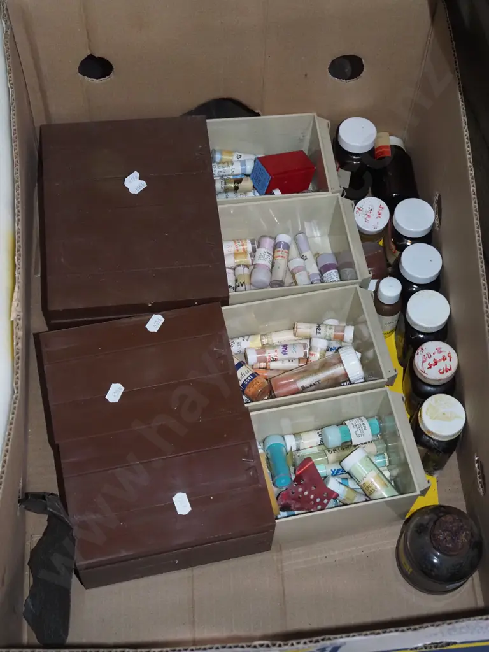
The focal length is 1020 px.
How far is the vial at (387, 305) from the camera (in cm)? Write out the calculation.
Opposite edges: (388, 276), (386, 334)
Actual size ≈ 5.4 cm
Apparent size = √((388 - 386)² + (334 - 276)²) = 58 px
Distance from the camera = focal length · actual size / apparent size = 1020 · 5.4 / 58 = 95.0 cm
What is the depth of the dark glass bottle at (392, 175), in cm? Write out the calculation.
Opposite edges: (390, 135), (401, 201)
Actual size ≈ 6.7 cm
Apparent size = √((401 - 390)² + (201 - 135)²) = 67 px
Distance from the camera = focal length · actual size / apparent size = 1020 · 6.7 / 67 = 102.0 cm
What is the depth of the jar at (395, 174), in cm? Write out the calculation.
Opposite edges: (390, 136), (403, 200)
Actual size ≈ 7.1 cm
Apparent size = √((403 - 390)² + (200 - 136)²) = 65 px
Distance from the camera = focal length · actual size / apparent size = 1020 · 7.1 / 65 = 111.4 cm
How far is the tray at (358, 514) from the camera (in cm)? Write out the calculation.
Opposite edges: (255, 437), (405, 409)
Actual size ≈ 13.2 cm
Apparent size = √((405 - 255)² + (437 - 409)²) = 153 px
Distance from the camera = focal length · actual size / apparent size = 1020 · 13.2 / 153 = 88.0 cm
